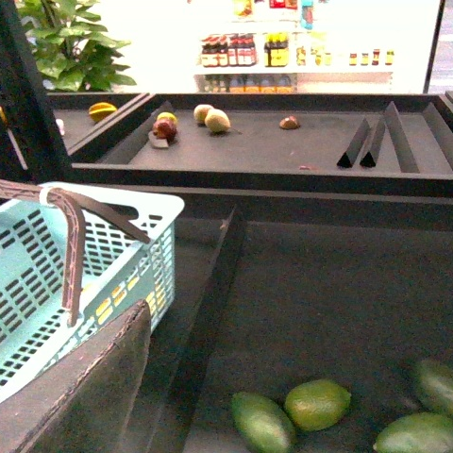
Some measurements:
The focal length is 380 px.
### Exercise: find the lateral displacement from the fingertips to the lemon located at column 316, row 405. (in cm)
right: 4.3

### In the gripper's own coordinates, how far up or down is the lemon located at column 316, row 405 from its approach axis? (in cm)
down: 34.1

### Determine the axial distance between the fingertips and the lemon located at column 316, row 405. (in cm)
21.2

